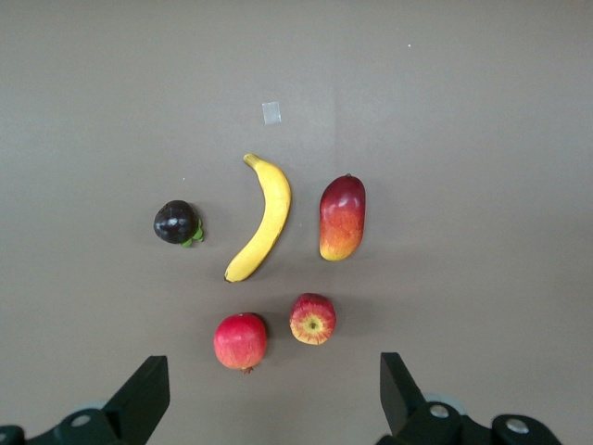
In image terms, to be aligned with the gripper, the banana at (274, 184) must travel to the right.
Horizontally, the gripper falls on this side of the fruit at (343, 204) in the photo: left
